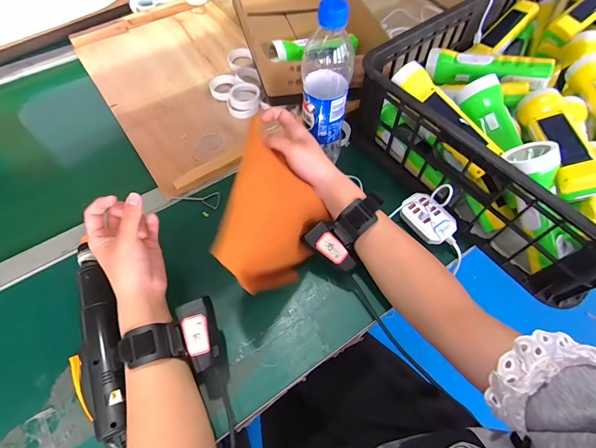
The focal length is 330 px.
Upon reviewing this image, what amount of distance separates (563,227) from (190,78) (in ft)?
2.08

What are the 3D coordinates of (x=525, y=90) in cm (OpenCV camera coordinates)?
(31.8, -18.6, 46.2)

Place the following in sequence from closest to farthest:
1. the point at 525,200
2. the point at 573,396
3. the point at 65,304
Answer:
the point at 573,396, the point at 525,200, the point at 65,304

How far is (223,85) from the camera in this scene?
2.004 ft

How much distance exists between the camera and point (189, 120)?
0.57 meters

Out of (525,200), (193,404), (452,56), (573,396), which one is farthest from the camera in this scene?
(452,56)

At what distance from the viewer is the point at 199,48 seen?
0.69 m

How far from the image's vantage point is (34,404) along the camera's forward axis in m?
0.36

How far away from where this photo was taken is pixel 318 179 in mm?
395

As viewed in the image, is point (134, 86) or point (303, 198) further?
point (134, 86)

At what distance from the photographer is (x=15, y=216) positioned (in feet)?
3.33

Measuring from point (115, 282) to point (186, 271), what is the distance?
0.12m

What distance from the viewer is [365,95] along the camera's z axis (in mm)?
485

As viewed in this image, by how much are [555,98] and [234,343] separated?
1.708 ft

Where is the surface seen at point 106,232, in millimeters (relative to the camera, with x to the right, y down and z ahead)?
(-211, 9, 364)

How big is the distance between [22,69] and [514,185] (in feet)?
2.95

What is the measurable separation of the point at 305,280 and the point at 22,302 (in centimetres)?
35.7

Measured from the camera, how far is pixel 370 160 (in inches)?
21.16

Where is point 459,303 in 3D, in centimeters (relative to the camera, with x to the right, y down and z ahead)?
(17.3, 8.5, 35.4)

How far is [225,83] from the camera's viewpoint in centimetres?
61.3

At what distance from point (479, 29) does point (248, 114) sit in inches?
16.57

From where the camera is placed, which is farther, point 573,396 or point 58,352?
point 58,352

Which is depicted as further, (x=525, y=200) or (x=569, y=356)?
(x=525, y=200)
